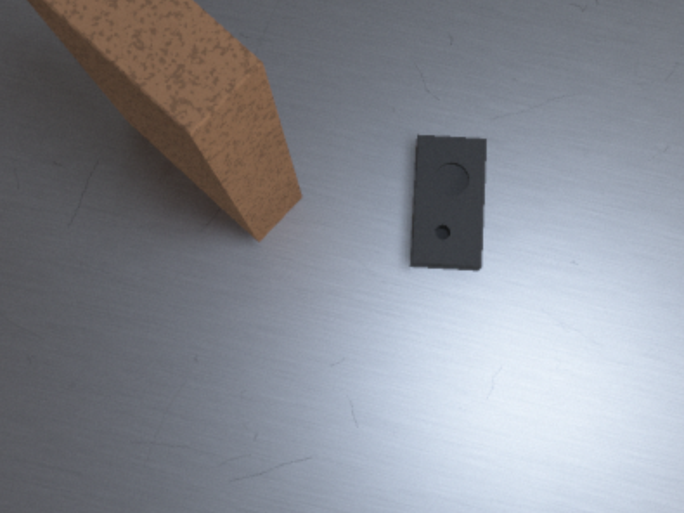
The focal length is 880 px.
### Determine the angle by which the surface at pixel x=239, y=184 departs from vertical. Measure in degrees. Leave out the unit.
0

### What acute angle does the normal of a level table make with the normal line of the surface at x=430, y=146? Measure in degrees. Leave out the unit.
0

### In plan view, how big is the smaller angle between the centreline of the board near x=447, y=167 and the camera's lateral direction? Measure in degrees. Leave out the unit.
86

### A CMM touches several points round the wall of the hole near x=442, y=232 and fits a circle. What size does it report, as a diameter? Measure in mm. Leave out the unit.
8

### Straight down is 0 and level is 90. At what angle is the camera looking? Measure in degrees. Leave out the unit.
10

